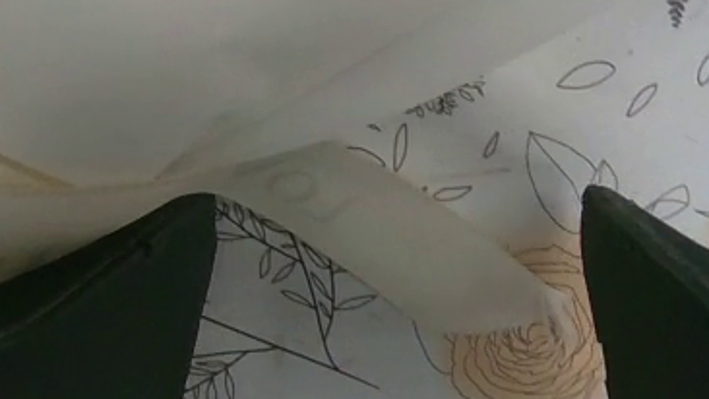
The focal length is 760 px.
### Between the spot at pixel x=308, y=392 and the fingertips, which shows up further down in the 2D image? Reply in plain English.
In the 2D image, the spot at pixel x=308, y=392 appears further down.

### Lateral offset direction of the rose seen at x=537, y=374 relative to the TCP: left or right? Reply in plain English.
Aligning the TCP with the rose seen at x=537, y=374 requires a shift to the right.

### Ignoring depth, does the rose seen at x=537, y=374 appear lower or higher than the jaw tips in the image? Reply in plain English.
In the image, the rose seen at x=537, y=374 appears lower than the jaw tips.

